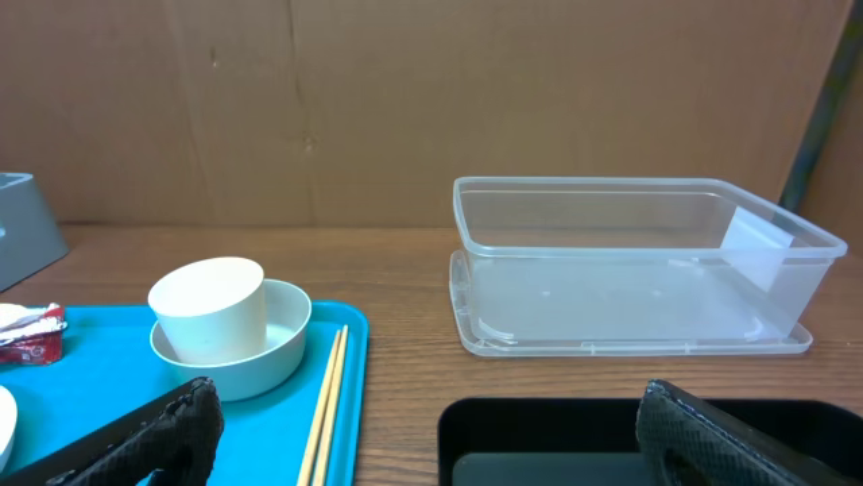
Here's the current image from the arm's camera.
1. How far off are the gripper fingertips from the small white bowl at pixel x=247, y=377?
10.7in
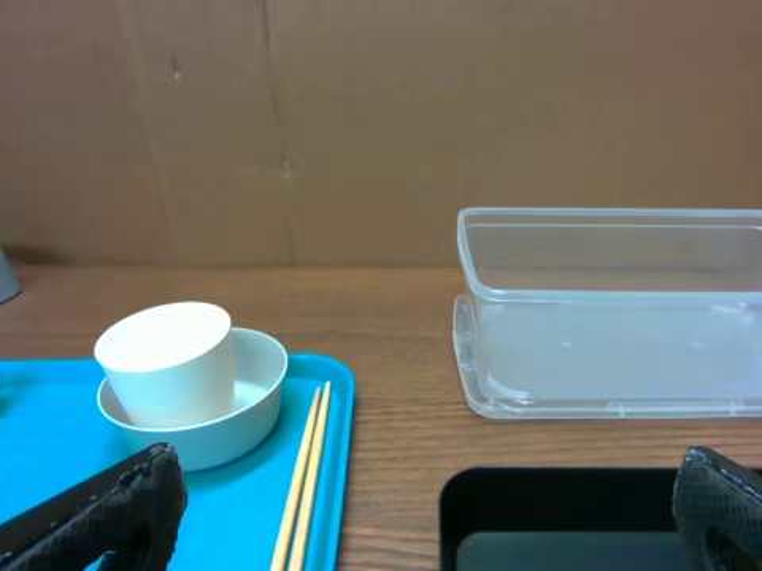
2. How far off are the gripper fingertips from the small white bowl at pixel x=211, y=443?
10.6in
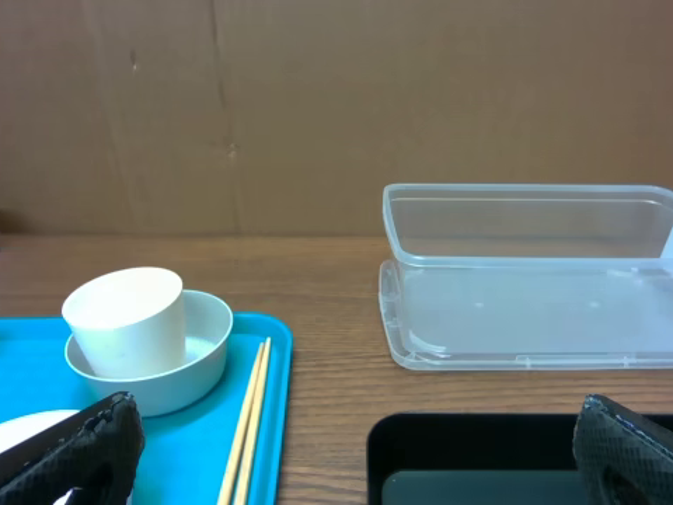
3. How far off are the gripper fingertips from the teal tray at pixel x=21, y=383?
15.3in
